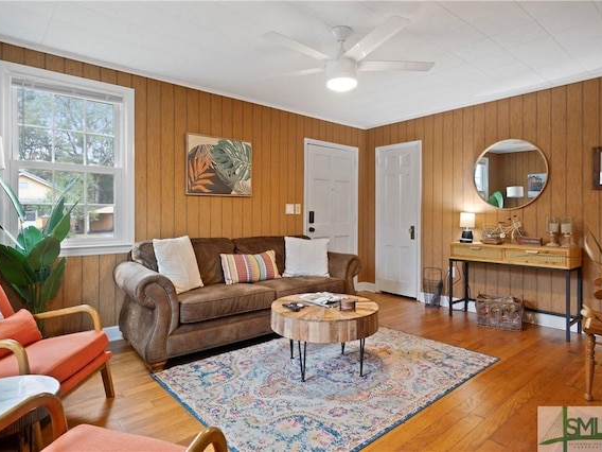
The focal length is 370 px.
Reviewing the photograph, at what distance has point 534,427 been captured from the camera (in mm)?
2044

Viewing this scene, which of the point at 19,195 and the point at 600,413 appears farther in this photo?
the point at 19,195

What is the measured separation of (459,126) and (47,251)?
452 centimetres

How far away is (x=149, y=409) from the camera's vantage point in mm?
2278

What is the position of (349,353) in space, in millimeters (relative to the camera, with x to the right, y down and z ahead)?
(400, 1057, 3095)

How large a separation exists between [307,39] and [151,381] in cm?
279

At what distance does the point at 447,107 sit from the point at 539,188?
4.90 ft

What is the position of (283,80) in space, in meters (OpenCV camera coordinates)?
(-0.18, -1.48, 3.82)

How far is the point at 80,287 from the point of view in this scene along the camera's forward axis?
335 centimetres

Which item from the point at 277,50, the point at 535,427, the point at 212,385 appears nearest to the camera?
the point at 535,427

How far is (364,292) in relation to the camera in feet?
18.6

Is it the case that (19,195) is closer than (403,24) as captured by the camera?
No

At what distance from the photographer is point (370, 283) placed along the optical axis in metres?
5.78

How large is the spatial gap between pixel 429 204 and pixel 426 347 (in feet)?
7.53

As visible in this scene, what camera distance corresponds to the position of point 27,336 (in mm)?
2202

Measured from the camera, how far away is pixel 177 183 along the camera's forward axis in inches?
154

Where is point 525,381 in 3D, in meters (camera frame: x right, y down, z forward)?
(1.58, 1.10, 2.62)

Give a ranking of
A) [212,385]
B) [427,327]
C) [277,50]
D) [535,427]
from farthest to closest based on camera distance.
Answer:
1. [427,327]
2. [277,50]
3. [212,385]
4. [535,427]

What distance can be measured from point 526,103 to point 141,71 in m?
4.04

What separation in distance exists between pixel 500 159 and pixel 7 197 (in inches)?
191

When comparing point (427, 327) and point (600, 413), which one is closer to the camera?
point (600, 413)

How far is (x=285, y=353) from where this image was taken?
3118mm

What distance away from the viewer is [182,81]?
386 cm
